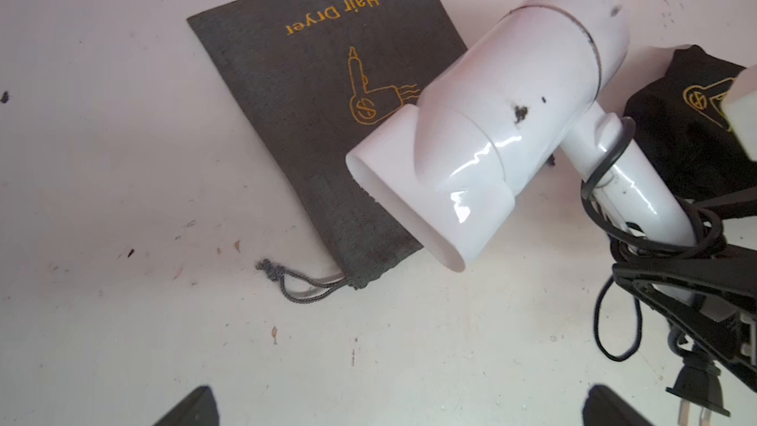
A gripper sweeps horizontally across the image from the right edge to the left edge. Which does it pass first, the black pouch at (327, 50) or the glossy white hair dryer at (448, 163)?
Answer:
the glossy white hair dryer
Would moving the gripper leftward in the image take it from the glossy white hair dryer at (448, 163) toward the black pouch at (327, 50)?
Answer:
yes
